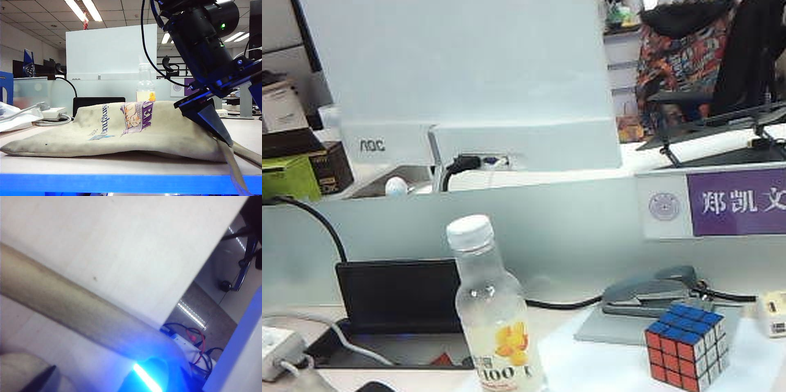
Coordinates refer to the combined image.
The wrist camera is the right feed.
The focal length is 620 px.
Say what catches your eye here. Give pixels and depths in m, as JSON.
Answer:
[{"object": "stapler", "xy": [649, 292], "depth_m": 0.721}, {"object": "plastic bottle", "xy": [496, 338], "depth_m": 0.586}]

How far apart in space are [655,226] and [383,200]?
1.198 ft

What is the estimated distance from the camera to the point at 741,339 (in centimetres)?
64.9

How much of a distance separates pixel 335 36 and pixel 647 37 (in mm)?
2159

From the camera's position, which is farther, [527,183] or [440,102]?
[440,102]

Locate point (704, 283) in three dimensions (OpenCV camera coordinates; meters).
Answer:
(0.217, 0.107, 0.730)

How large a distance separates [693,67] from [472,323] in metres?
2.44

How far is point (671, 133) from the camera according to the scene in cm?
109.7

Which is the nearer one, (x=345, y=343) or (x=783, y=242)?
(x=783, y=242)

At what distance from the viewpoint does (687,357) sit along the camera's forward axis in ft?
1.89

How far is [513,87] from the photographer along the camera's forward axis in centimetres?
91.2

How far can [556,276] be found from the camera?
0.82 m

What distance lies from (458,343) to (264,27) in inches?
179.65

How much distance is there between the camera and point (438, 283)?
828 millimetres

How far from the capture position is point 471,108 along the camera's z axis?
964 millimetres

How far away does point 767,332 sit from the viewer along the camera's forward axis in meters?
0.64

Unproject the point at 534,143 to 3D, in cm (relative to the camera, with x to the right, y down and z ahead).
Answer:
(1.5, -7.7, 90.9)

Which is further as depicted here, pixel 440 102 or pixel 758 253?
pixel 440 102
